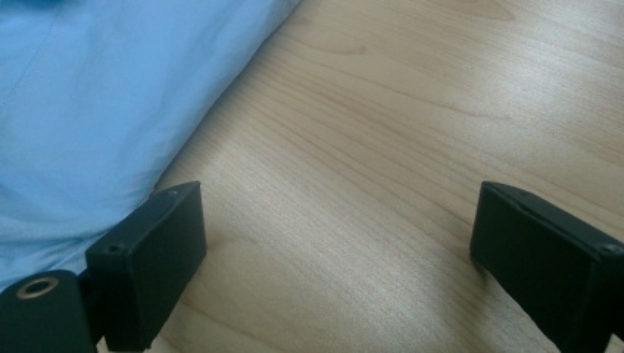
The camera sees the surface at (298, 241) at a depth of 10 cm.
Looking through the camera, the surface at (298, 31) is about 15 cm away.
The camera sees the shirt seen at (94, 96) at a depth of 12 cm.
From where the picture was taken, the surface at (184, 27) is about 14 cm away.
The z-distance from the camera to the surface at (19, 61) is 13 cm.
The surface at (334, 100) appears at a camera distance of 13 cm.
